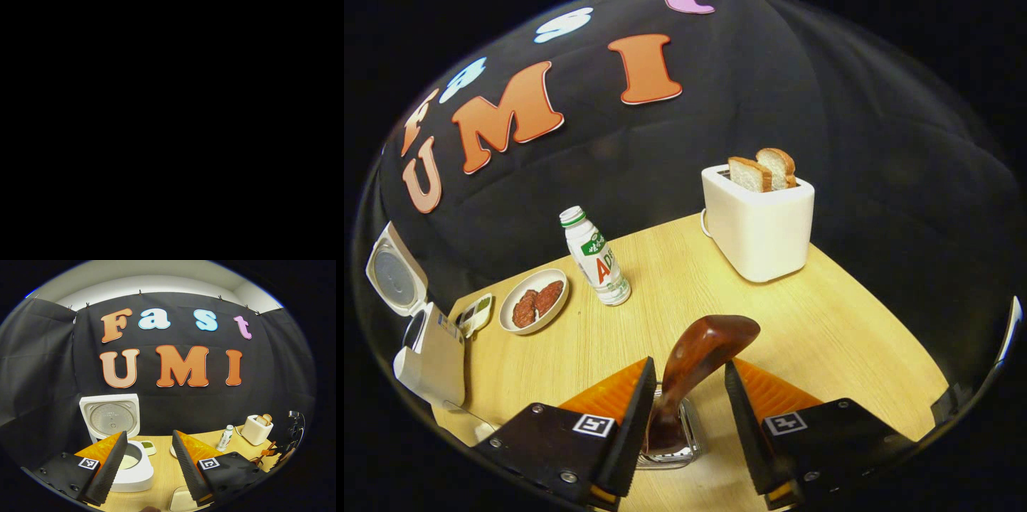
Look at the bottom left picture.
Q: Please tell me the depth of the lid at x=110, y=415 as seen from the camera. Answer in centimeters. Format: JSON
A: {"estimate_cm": 40.0}
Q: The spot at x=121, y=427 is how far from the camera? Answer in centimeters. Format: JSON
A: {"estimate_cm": 43.5}
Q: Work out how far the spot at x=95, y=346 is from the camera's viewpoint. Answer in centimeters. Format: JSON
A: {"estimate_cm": 72.8}
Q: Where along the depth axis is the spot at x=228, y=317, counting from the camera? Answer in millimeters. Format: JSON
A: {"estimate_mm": 659}
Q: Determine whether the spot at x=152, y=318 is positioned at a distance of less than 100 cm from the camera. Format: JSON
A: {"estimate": true}
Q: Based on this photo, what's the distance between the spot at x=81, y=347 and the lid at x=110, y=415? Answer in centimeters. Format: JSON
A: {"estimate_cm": 80.0}
